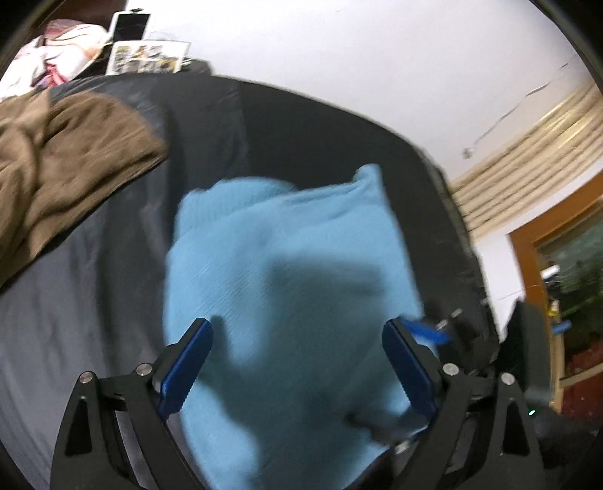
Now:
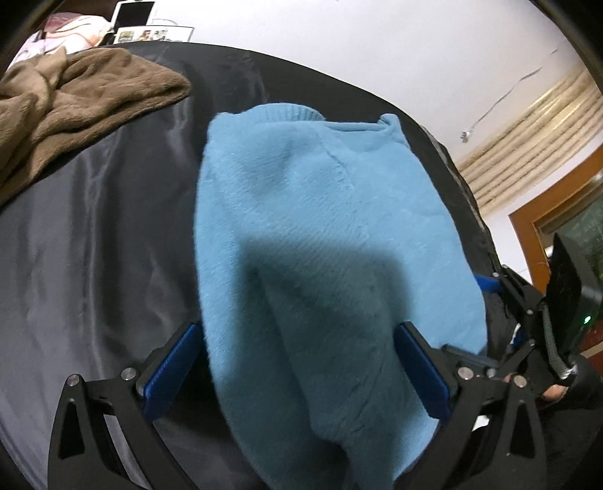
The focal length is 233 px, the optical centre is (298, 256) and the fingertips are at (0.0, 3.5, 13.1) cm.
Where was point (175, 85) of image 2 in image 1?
[151, 152]
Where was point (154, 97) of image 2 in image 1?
[132, 166]
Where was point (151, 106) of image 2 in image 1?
[130, 177]
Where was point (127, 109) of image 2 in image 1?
[108, 183]
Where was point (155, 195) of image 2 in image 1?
[138, 285]
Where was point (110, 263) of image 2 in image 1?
[111, 342]
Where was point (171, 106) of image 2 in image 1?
[149, 173]
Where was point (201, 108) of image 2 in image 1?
[178, 173]
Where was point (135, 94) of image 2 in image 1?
[113, 167]
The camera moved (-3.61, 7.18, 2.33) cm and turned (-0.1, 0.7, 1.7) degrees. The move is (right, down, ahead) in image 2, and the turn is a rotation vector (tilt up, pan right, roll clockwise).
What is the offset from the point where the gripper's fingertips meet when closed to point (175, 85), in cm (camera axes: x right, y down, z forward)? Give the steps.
In image 1: (151, 152)
Lens distortion: too large to triangulate
Estimated depth ~ 17.6 cm
Right of the camera ~ -13.5 cm
Down from the camera ~ -18.8 cm
Offset = (right, down, depth) - fingertips = (-13.5, -18.8, 17.6) - (0.0, 3.5, 13.1) = (-13.5, -22.3, 4.5) cm
Between the fingers? no
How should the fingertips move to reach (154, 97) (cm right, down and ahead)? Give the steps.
In image 1: (132, 166)
Lens distortion: too large to triangulate
Estimated depth ~ 16.3 cm
Right of the camera ~ -14.9 cm
Down from the camera ~ -16.6 cm
Offset = (right, down, depth) - fingertips = (-14.9, -16.6, 16.3) - (0.0, 3.5, 13.1) = (-14.9, -20.1, 3.2) cm
Between the fingers? no
